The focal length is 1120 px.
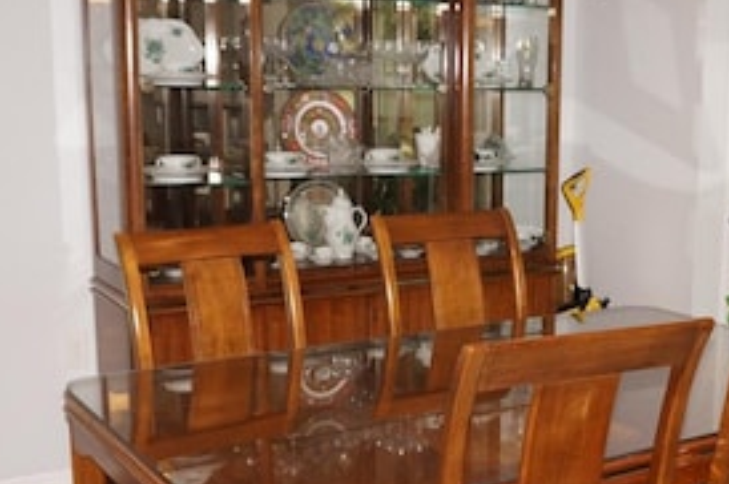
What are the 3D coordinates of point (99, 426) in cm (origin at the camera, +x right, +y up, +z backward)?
(-51, -36, -229)

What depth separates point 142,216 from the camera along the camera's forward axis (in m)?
3.66

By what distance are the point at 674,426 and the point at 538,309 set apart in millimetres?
2504

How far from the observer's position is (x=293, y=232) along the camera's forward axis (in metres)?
4.06

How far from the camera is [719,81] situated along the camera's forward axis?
13.7 ft

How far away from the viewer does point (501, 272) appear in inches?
166

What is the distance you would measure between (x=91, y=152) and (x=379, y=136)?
3.25 feet

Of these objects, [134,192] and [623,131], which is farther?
[623,131]

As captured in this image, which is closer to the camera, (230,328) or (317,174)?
(230,328)

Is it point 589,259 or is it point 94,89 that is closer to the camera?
point 94,89

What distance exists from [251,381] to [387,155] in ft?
5.80

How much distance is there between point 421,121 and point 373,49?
0.32m

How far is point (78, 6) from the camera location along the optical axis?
12.8 feet

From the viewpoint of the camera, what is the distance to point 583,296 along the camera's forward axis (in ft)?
15.2

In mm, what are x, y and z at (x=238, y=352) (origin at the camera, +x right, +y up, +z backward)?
(-306, -276, -2862)

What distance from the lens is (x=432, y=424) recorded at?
2265mm

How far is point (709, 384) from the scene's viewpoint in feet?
8.38

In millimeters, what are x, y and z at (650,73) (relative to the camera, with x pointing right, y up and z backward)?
(1154, 687, -4463)

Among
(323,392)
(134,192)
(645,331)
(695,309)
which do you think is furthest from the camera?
(695,309)

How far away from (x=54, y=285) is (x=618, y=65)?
2.36 meters

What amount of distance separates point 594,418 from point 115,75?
90.8 inches

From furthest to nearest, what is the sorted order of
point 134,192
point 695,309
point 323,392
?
point 695,309
point 134,192
point 323,392

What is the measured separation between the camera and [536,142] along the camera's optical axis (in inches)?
177
